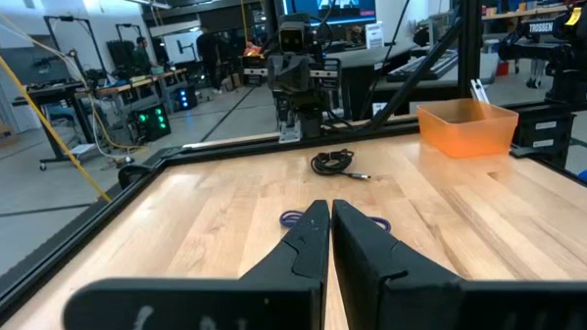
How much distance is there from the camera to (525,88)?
3624 millimetres

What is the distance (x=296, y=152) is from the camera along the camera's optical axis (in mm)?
734

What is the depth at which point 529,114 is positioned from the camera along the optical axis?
27.55 inches

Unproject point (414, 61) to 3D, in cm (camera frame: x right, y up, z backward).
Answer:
(42.8, 36.9, -111.3)

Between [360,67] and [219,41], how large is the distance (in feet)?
15.69

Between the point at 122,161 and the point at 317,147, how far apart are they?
12.249 ft

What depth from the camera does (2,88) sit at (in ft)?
15.77

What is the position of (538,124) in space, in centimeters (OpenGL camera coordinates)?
(55.8, 9.1, -70.5)

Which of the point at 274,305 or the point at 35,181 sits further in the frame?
the point at 35,181

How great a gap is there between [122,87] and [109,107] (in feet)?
1.64

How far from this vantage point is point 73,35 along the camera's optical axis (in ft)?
13.77

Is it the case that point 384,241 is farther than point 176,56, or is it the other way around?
point 176,56

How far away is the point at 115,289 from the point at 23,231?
3.19 meters

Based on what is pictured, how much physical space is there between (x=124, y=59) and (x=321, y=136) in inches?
193.89

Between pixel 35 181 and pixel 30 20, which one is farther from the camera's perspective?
pixel 30 20

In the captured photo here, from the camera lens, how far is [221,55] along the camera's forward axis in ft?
17.72

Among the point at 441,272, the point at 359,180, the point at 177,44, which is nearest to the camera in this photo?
the point at 441,272

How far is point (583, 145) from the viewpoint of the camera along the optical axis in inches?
82.02

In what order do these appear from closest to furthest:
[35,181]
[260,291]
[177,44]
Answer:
[260,291] < [35,181] < [177,44]

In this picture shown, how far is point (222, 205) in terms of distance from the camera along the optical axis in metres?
0.54

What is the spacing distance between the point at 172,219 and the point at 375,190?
0.33 metres

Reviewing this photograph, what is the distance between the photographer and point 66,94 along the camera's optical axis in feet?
12.20

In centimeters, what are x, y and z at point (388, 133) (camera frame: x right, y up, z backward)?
(22.1, 7.3, -73.4)
